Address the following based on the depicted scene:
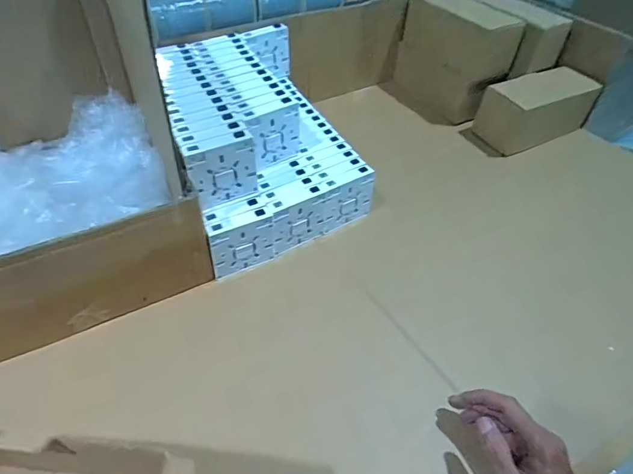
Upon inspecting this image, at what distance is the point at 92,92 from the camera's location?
2.026 feet

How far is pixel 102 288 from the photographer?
0.49 m

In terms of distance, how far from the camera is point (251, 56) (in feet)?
2.13

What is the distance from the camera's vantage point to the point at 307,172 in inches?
24.21

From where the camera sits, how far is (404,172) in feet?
3.06

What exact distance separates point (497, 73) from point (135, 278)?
2.283 feet

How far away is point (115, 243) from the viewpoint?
45.6cm

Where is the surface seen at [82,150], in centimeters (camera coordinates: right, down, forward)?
(-32.7, -12.1, 60.1)

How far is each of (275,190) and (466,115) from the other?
0.46 m

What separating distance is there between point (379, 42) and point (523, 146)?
37.1cm

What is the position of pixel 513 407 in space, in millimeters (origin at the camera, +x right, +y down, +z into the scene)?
(185, 160, 404)

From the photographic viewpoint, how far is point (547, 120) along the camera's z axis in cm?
70.2

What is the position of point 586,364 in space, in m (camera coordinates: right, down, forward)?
(0.451, 0.213, 0.717)

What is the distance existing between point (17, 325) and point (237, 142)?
1.020 ft

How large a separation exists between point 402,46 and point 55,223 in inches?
29.04

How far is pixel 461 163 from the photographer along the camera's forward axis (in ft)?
2.80

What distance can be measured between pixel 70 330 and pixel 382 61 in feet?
2.55

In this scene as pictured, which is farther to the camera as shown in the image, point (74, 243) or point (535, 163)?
point (535, 163)

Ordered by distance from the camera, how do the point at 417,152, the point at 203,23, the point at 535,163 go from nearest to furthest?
the point at 535,163 → the point at 417,152 → the point at 203,23

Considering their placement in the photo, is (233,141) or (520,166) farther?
(520,166)

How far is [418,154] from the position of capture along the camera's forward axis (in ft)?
2.93

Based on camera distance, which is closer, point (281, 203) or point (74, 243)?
point (74, 243)

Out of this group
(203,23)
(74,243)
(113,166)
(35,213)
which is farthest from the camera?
(203,23)
